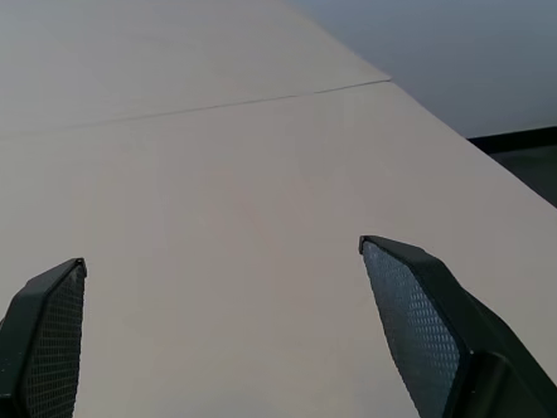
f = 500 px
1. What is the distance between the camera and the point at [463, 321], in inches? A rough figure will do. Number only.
4
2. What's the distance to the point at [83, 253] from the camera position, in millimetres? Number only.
265
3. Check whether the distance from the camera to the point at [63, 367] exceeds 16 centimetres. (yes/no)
no
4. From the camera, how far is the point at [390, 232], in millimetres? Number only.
288
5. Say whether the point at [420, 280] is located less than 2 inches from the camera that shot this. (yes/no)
no
